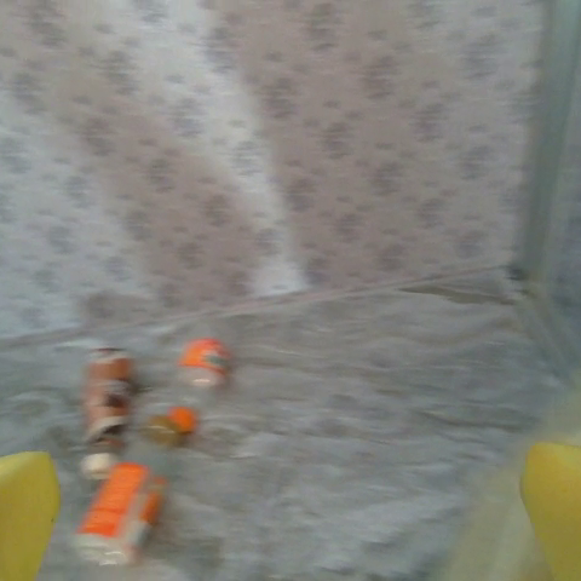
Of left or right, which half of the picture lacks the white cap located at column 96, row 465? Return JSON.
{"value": "right"}
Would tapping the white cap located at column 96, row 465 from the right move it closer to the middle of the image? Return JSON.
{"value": "no"}
